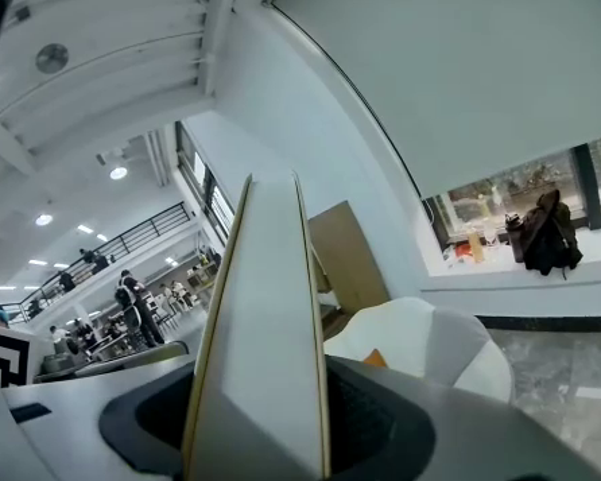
How far away from the viewer does point <214, 229> sit? Answer: around 199.6 inches
Estimate how far from the lens the armchair at <434, 346> is. Answer: around 28.6 inches
Can you see whether point <426, 368> or point <166, 132> is farther from the camera? Answer: point <166, 132>
what depth is point <147, 93> at Answer: around 56.1 inches
From this vantage point, how far off is point <235, 284>? Answer: around 3.9 inches
How far do you reckon the armchair at <434, 346> is from point <147, 93>? Answer: around 113.1 inches
